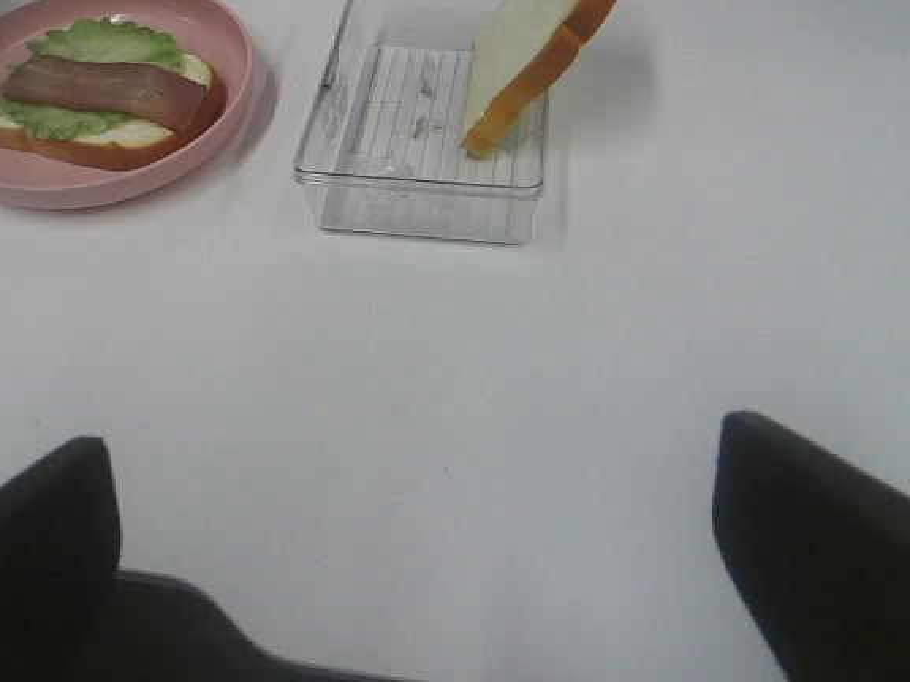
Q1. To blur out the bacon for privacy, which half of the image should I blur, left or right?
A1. left

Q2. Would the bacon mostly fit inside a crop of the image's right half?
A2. no

